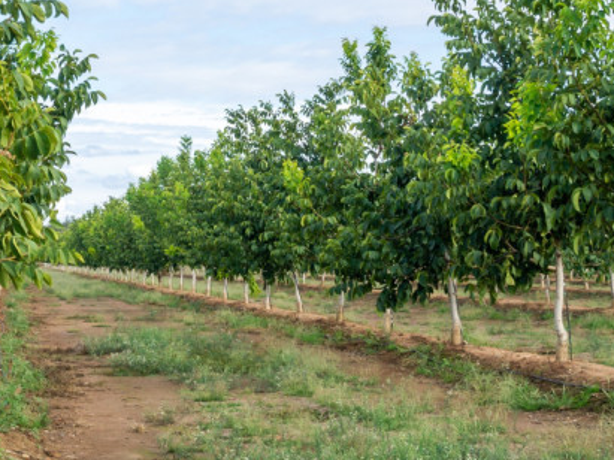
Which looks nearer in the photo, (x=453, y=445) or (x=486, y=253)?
(x=453, y=445)

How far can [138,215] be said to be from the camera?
58865 mm

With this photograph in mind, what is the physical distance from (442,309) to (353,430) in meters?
30.9

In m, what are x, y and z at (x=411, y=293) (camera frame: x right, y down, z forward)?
(2.38, 1.45, 23.17)

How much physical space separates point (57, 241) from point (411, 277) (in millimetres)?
13326

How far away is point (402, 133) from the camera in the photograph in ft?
73.7

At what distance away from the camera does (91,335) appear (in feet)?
103

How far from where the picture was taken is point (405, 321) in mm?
36580

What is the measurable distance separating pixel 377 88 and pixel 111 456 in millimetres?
13116

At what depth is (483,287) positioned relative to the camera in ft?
62.2

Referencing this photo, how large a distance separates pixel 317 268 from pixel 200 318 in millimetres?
7719

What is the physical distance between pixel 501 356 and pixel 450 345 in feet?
7.00

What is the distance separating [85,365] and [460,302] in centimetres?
2614

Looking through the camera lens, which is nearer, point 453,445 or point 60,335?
point 453,445

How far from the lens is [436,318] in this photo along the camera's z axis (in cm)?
3791

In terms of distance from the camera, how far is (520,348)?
26135 mm

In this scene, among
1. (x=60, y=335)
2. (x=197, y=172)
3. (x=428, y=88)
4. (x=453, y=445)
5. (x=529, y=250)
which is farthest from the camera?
(x=197, y=172)

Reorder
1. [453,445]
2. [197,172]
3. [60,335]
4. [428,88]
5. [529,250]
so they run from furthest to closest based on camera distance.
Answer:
[197,172] > [60,335] > [428,88] > [529,250] > [453,445]

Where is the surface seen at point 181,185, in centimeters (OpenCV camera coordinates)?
(-617, -214, 4606)

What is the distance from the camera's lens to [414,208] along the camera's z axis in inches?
835

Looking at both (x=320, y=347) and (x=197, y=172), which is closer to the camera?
(x=320, y=347)

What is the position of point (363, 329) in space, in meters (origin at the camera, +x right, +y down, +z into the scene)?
(1.54, 2.80, 28.14)

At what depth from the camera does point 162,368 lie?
21157 millimetres
